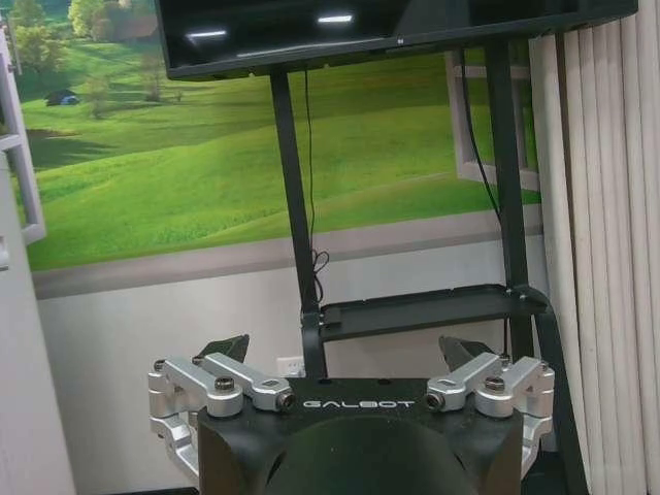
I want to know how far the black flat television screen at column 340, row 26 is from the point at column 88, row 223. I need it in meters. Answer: 0.871 meters
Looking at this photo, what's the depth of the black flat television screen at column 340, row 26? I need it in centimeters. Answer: 81.8 centimeters
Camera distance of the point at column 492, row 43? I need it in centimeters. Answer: 89.7 centimeters
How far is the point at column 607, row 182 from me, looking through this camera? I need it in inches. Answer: 36.8 inches
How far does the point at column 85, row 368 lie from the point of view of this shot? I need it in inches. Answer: 47.3 inches
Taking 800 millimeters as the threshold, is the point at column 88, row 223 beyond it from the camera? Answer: yes
